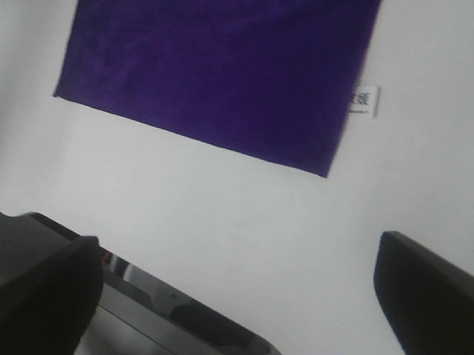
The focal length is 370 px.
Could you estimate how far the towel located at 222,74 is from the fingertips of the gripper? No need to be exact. About 0.25 m.
